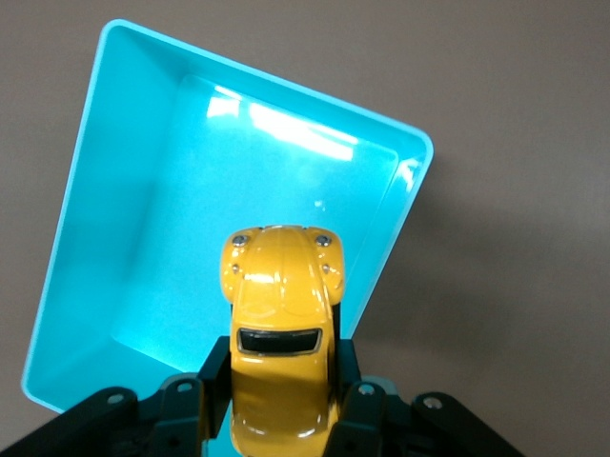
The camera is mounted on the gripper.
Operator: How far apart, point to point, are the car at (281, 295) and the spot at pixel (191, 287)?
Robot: 0.284 metres
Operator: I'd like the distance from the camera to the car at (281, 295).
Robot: 0.129 metres
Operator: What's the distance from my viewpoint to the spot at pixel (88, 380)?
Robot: 0.350 metres
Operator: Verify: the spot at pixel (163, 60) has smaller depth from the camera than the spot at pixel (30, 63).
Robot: yes
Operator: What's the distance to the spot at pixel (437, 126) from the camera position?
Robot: 0.328 metres
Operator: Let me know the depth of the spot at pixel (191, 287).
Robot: 0.387 metres
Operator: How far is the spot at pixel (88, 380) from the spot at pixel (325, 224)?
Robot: 0.272 metres
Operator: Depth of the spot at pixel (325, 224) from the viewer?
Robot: 0.356 metres
